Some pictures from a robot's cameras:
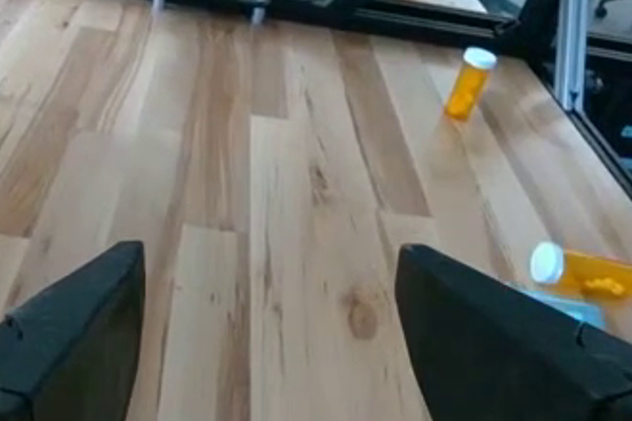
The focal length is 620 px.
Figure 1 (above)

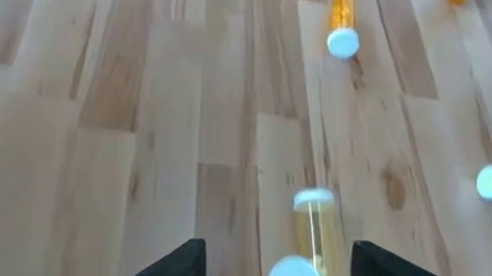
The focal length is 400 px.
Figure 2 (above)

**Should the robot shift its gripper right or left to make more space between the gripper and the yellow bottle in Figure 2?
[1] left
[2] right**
1

